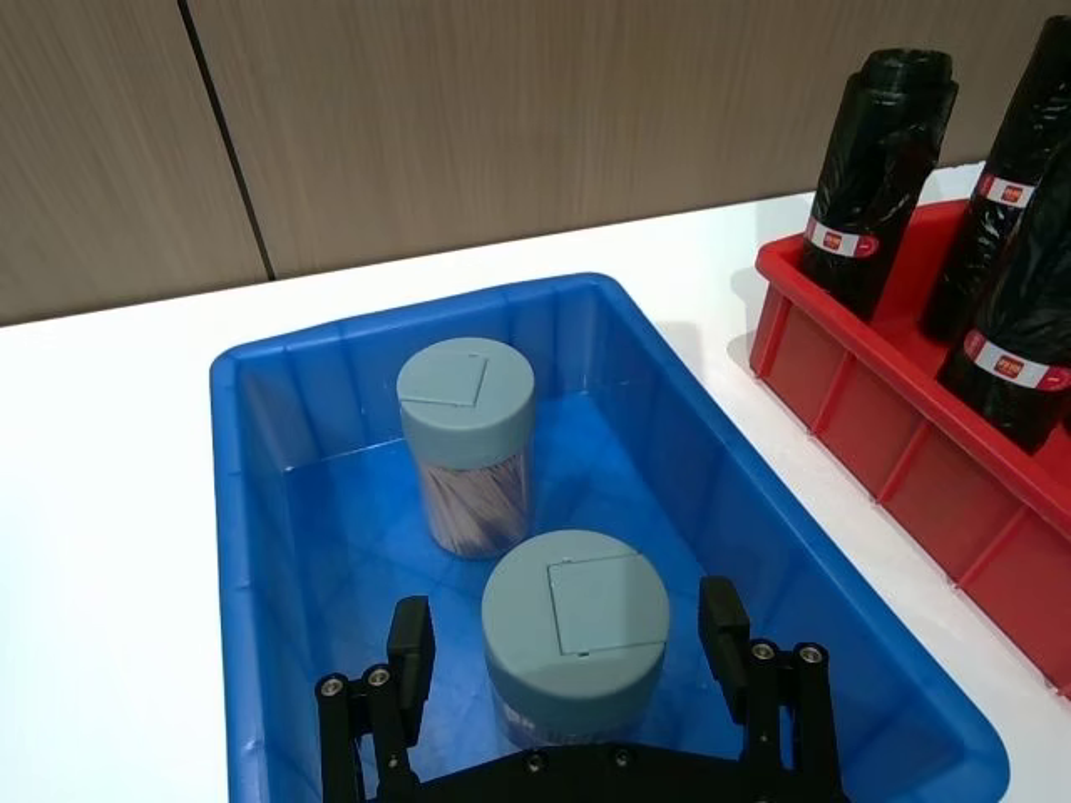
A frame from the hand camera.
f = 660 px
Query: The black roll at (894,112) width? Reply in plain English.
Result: The black roll at (894,112): about 3.9 cm.
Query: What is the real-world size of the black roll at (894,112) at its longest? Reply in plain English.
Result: I'd say 10.5 cm.
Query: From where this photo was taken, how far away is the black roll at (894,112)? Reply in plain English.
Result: It's 25.2 cm away.
